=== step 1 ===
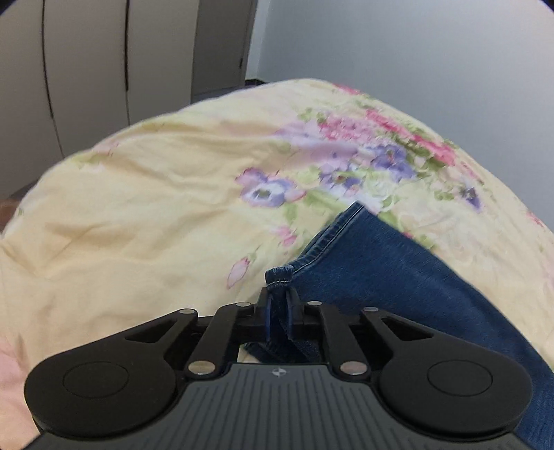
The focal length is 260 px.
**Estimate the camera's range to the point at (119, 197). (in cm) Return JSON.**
{"value_cm": 21.1}

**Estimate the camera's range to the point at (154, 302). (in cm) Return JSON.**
{"value_cm": 16.8}

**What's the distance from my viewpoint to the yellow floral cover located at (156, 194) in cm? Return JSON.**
{"value_cm": 22.9}

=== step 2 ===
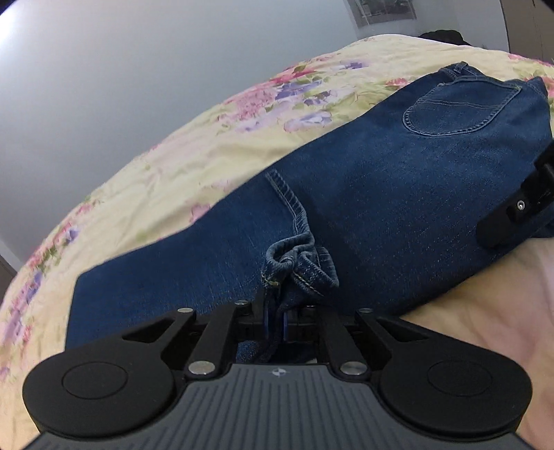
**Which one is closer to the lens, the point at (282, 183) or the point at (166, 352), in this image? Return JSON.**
{"value": "point at (166, 352)"}

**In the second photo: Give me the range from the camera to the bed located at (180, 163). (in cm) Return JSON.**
{"value_cm": 46.9}

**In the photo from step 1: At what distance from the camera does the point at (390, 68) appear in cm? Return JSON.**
{"value_cm": 144.3}

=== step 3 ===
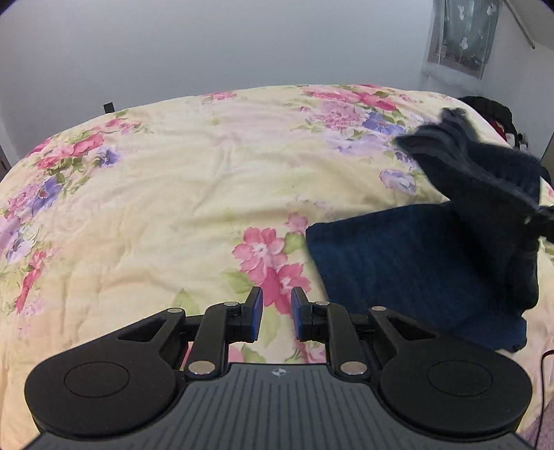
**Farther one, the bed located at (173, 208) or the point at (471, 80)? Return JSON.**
{"value": "point at (471, 80)"}

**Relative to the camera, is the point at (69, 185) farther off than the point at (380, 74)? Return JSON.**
{"value": false}

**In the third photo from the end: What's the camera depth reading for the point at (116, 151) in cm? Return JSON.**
{"value_cm": 23.2}

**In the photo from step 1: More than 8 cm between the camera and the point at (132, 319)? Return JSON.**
{"value": true}

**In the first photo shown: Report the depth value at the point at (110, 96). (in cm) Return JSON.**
{"value_cm": 97.7}

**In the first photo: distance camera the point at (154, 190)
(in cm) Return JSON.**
{"value_cm": 23.1}

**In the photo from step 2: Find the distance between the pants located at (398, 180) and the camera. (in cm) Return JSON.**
{"value_cm": 18.9}

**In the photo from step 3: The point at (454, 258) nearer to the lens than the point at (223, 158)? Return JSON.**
{"value": true}

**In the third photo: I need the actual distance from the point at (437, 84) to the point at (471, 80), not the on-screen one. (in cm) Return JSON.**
{"value_cm": 47.8}

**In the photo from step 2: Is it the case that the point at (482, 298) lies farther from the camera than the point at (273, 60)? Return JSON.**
{"value": false}

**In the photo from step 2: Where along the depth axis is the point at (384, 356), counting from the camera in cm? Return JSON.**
{"value_cm": 6.7}

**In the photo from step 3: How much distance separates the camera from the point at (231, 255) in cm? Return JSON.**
{"value_cm": 32.0}

